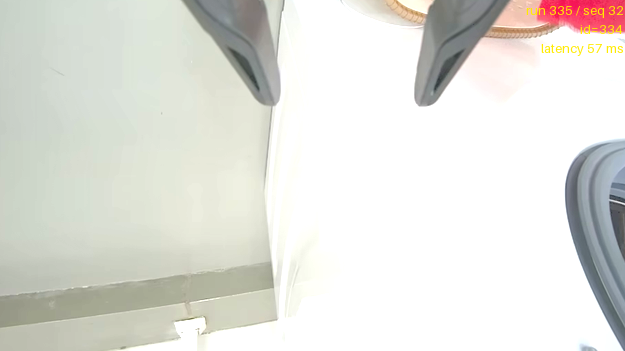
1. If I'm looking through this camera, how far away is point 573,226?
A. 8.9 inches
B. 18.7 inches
A
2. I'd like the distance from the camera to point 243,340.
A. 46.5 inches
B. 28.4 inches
A
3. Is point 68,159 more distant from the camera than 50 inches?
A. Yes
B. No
B
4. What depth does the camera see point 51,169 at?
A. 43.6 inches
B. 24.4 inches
B
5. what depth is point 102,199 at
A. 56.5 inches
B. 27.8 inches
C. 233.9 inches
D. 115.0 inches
B
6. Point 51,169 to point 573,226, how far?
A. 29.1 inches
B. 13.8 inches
A
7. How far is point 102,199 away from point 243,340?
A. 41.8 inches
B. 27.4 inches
B
